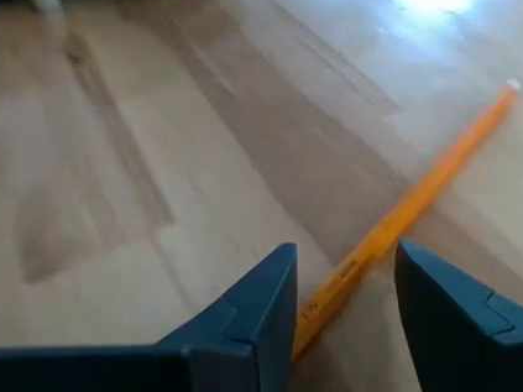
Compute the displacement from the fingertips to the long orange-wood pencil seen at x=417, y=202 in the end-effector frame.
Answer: Travel 2.5 centimetres to the right, 0.8 centimetres up and 2.3 centimetres forward.
